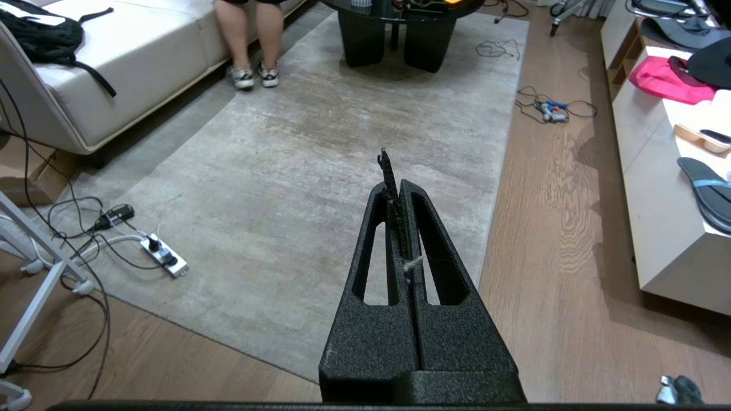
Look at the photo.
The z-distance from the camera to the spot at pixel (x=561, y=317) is 47.5 inches.
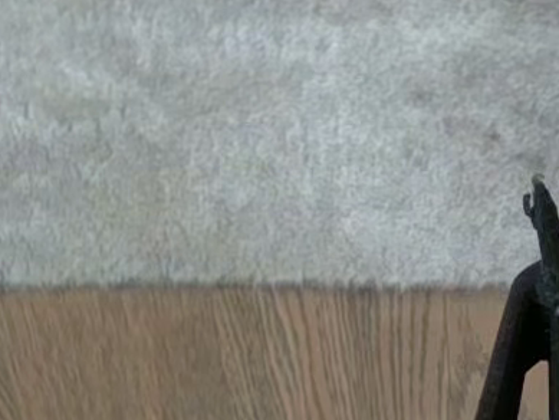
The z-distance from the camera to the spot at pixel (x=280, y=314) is 20.5 inches.
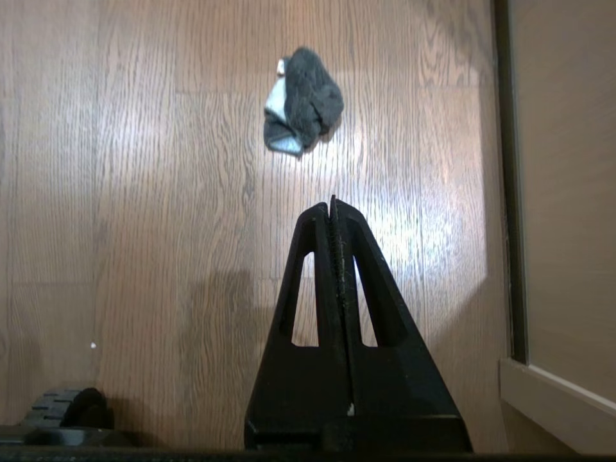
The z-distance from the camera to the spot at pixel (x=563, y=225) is 19.5 inches.
